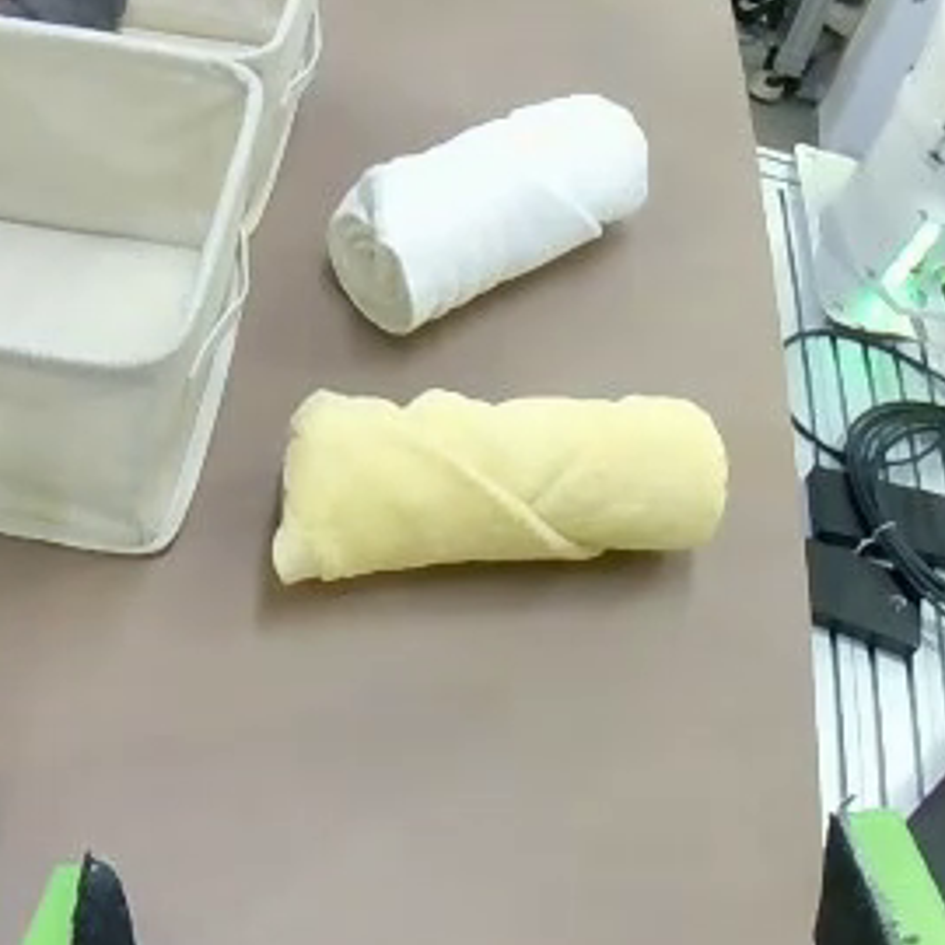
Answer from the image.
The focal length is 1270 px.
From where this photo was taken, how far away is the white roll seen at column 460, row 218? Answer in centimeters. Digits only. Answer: 68.1
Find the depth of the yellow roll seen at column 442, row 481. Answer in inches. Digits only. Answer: 22.6
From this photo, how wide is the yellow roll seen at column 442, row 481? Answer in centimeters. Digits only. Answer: 7.4
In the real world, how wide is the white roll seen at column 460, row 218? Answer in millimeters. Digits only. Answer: 85
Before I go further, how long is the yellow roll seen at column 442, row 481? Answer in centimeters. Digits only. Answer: 21.6
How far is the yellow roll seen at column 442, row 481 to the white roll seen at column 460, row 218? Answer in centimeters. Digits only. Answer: 18.3
